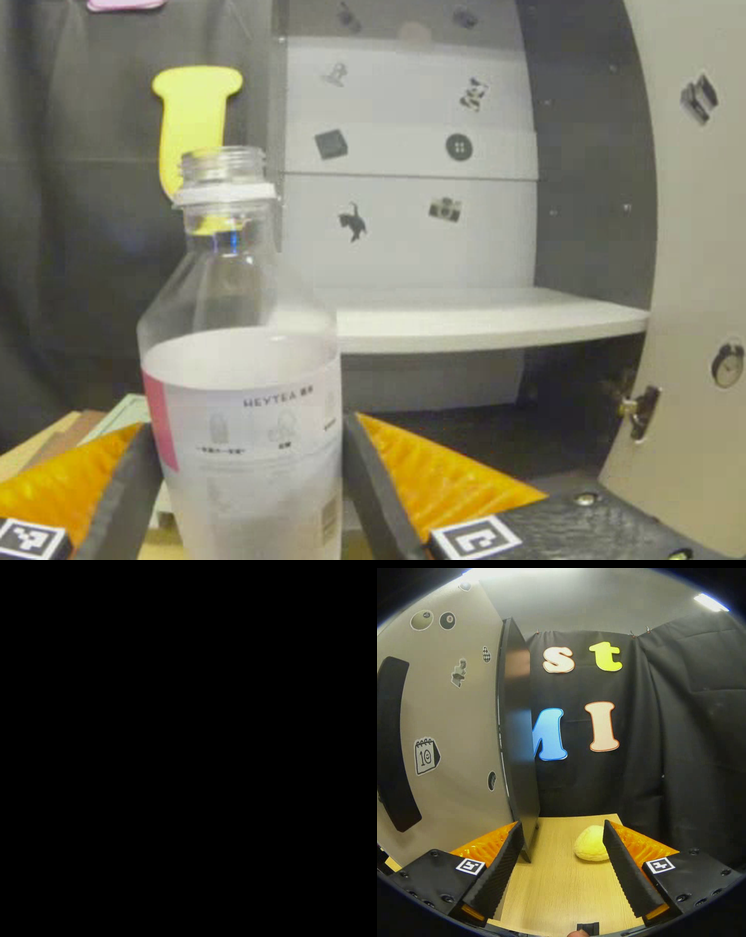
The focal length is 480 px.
the cabinet at (431, 94) depth estimate: 0.634 meters
nearer to lens (the spot at pixel (628, 383) / the spot at pixel (59, 487)): the spot at pixel (59, 487)
distance camera to the spot at pixel (371, 100): 0.623 meters
which nearer the spot at pixel (65, 365) or the spot at pixel (470, 340): the spot at pixel (470, 340)
estimated depth of the spot at pixel (577, 22): 0.484 meters
the spot at pixel (435, 350) camera depth: 0.365 meters
